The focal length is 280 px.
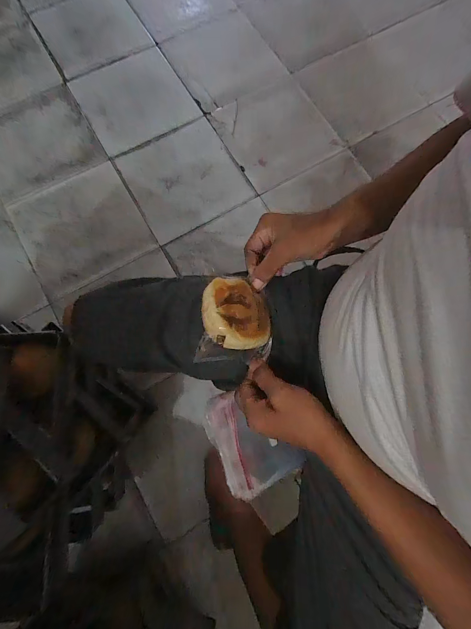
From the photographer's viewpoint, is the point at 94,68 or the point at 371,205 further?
the point at 94,68

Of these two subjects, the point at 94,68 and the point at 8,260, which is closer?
the point at 8,260

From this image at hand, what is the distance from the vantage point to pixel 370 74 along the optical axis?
120.5 cm

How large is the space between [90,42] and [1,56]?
0.382 m

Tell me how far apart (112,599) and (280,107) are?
5.489ft

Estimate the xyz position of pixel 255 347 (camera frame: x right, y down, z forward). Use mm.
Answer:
(27, 44, 366)

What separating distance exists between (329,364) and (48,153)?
122.6cm

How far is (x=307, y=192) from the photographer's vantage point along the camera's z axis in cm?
102.7

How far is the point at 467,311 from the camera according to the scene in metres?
0.168

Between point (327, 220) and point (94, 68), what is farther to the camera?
point (94, 68)

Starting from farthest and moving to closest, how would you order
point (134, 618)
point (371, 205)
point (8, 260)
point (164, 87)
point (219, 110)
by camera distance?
point (164, 87) > point (219, 110) > point (8, 260) > point (134, 618) > point (371, 205)

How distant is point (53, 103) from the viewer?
1.081m

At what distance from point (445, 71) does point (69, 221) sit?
1787 mm

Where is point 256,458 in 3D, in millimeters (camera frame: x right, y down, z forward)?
(33, 224, 435)

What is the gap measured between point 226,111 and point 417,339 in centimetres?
121.4

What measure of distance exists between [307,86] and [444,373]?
1389mm

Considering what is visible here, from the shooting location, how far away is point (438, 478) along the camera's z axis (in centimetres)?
19.0

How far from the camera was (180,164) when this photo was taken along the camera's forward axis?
100.5 cm

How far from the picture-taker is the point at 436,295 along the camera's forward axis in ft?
0.611

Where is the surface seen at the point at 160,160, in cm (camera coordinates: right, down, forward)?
(-26.6, -54.6, 99.3)

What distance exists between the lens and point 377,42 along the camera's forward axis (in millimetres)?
1134

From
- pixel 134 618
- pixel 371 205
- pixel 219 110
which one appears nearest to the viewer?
pixel 371 205

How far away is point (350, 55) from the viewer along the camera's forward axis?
112.5cm
